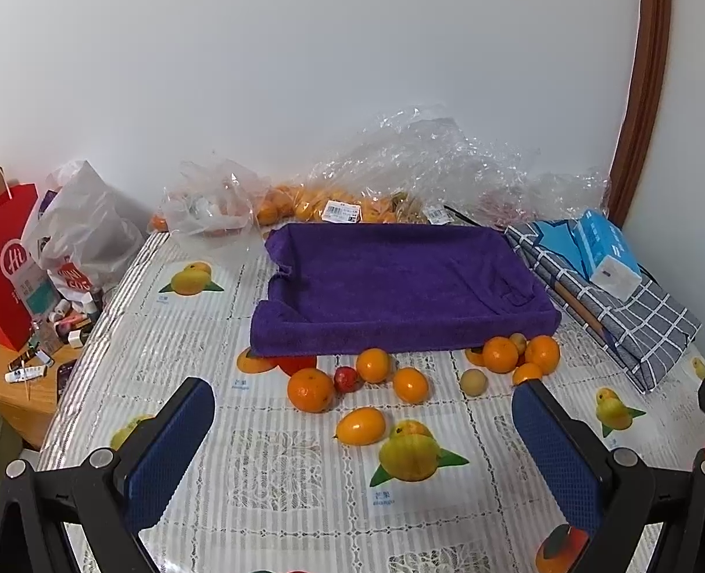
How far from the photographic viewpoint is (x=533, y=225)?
0.529 meters

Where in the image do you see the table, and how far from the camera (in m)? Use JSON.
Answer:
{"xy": [312, 515], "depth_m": 0.233}

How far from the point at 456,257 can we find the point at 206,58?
1.761ft

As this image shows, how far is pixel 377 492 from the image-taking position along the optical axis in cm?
25.2

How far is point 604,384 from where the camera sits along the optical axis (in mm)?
342

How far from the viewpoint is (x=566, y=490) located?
6.8 centimetres

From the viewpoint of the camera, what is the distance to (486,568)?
0.196 meters

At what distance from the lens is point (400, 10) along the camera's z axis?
1.521 feet

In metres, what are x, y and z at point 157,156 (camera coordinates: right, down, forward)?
(-0.375, -0.246, 0.577)

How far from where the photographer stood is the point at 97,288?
525 mm

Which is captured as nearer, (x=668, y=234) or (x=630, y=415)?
(x=630, y=415)

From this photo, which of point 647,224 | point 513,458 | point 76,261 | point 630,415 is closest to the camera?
point 513,458

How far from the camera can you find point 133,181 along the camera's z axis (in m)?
0.600

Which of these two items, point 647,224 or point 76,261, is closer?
point 76,261

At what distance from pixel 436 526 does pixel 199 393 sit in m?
0.232

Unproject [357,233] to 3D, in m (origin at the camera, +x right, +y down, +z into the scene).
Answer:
(0.007, -0.077, 0.518)

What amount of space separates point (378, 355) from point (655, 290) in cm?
50.6

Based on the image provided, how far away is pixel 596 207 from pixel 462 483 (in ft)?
2.273
